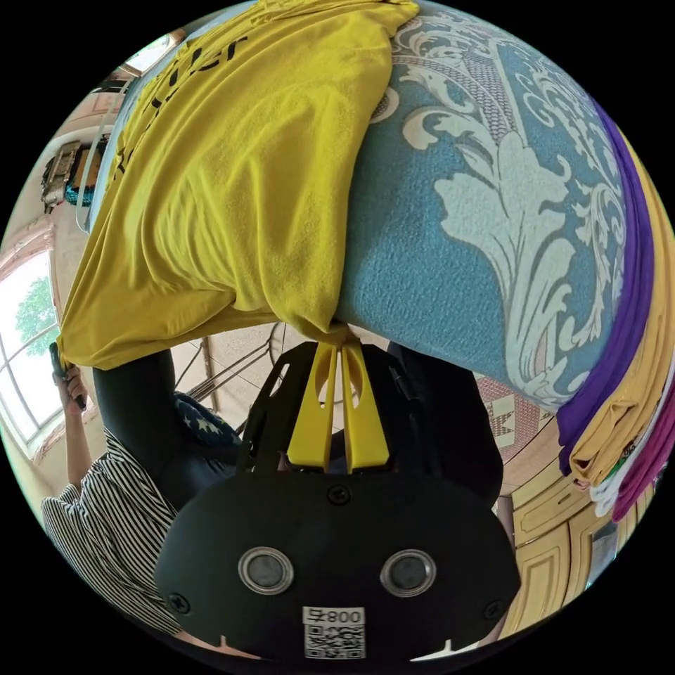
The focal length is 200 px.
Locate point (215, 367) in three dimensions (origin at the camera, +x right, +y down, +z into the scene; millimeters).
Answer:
(-824, 161, 1141)

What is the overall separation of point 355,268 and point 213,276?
0.115 m

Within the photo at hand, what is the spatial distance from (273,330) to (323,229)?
88.8cm

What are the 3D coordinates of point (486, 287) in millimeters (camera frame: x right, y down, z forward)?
(59, -22, 65)

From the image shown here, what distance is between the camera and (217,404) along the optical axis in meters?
1.260

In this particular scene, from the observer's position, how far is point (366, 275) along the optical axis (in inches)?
3.36

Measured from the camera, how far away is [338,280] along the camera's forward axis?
85 millimetres

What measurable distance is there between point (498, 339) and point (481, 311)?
0.054 ft

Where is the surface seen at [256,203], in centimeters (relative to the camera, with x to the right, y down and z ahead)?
(-4.1, -6.8, 7.7)

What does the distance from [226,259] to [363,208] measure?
0.294 feet

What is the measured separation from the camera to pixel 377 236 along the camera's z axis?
7.6cm

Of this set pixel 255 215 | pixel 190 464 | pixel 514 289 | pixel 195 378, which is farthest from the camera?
pixel 195 378

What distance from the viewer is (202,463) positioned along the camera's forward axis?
0.226 meters

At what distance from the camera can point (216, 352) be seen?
3.564 feet

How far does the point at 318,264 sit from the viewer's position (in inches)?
3.21

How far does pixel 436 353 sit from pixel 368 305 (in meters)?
0.043

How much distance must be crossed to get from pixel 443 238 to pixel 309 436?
0.300 ft

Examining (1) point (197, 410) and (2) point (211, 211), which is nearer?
(2) point (211, 211)

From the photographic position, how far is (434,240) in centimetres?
6.7

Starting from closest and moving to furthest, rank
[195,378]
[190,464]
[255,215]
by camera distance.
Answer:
1. [255,215]
2. [190,464]
3. [195,378]

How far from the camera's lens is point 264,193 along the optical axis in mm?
71

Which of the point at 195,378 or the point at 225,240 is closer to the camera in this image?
the point at 225,240

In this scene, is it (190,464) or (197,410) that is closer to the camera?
(190,464)
